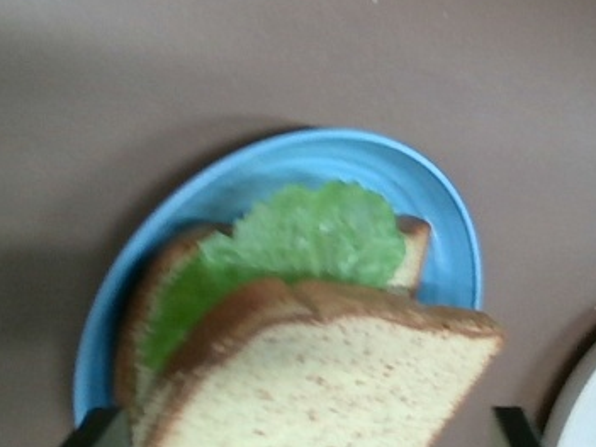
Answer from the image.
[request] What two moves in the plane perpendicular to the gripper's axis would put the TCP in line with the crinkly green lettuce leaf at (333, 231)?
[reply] Adjust 0.2 cm to the right and 2.8 cm up.
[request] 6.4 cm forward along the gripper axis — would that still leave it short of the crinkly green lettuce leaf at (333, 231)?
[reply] Yes.
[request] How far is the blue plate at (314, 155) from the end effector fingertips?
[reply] Looks like 14.4 cm.
